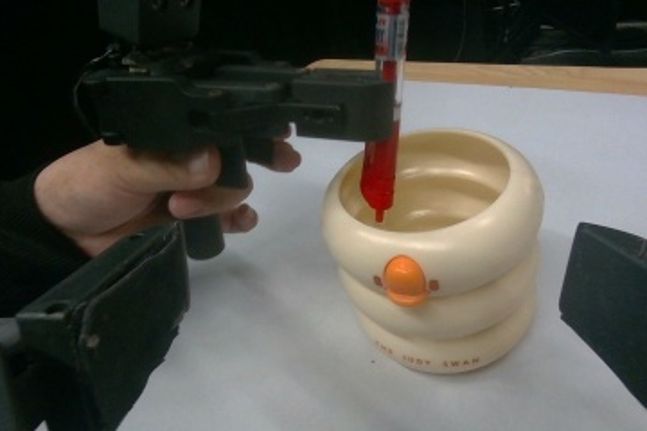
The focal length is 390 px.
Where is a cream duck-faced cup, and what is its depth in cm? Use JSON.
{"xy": [439, 264], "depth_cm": 14.9}
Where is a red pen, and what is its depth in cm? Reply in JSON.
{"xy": [380, 155], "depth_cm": 16.7}
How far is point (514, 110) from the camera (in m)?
0.382
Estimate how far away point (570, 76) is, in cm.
44.0
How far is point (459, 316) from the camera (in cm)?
16.8
